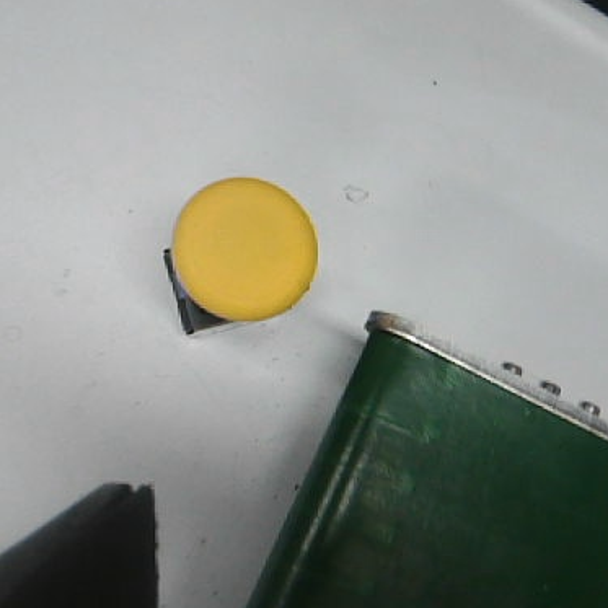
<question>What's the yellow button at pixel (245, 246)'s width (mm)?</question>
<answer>40 millimeters wide.</answer>
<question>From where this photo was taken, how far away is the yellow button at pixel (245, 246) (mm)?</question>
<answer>Approximately 213 millimeters.</answer>
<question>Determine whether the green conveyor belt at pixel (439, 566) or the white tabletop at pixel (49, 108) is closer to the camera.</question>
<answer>I'd say the green conveyor belt.</answer>
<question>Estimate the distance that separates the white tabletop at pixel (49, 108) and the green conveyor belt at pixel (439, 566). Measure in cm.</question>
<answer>roughly 19.8 centimeters</answer>
